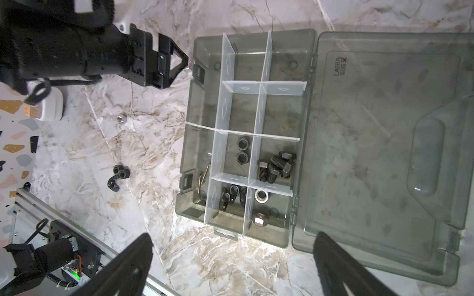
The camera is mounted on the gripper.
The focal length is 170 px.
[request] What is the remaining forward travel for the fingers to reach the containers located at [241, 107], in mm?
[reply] approximately 249mm
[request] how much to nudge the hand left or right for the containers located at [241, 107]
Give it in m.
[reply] 0.017m to the right
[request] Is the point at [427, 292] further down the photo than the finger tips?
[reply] yes
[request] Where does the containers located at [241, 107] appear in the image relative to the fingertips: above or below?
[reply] above
